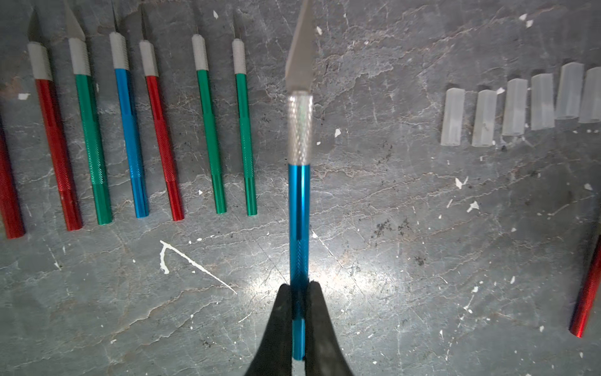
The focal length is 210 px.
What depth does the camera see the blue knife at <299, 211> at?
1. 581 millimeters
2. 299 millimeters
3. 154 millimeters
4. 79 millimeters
4
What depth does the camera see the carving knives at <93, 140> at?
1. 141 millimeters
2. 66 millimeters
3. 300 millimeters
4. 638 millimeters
1
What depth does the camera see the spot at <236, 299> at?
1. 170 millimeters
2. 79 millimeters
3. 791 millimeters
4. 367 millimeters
1
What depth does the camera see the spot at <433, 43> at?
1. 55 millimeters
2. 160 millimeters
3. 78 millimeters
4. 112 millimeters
2
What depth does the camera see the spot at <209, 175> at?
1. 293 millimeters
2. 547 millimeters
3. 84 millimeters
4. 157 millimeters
4
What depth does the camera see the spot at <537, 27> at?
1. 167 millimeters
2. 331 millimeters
1
